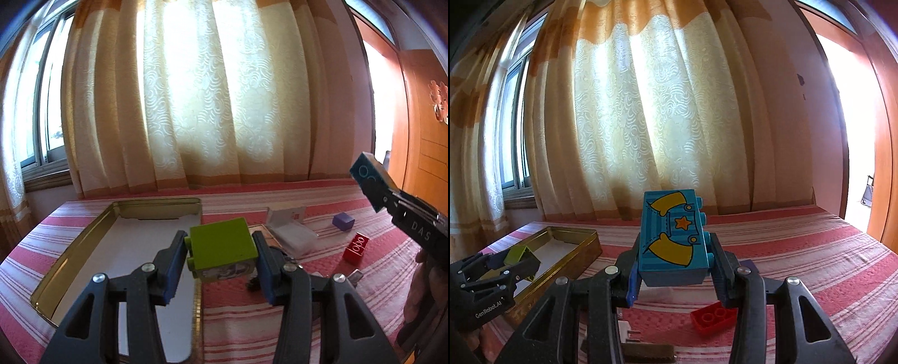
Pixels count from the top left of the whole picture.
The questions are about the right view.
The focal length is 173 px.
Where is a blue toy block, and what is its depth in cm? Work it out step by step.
Position in the image: (672, 237)
Opposite edges: (639, 239), (704, 236)
Size in pixels = sqrt((704 - 639)^2 + (239 - 236)^2) = 65 px
Actual size: about 3.8 cm
Distance = focal length * actual size / size in pixels = 173 * 3.8 / 65 = 10.1 cm
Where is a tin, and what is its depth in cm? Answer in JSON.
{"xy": [579, 251], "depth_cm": 27.3}
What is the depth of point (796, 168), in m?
0.446
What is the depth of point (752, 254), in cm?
29.4
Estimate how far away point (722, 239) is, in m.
0.370
